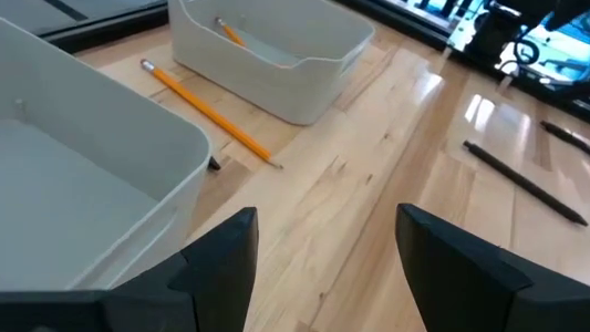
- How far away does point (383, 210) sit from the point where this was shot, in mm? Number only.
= 311
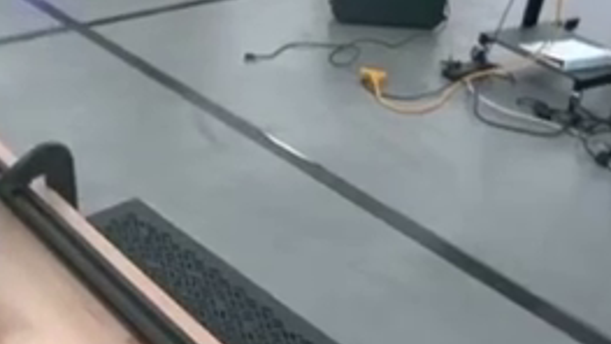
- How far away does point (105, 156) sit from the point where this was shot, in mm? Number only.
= 2458
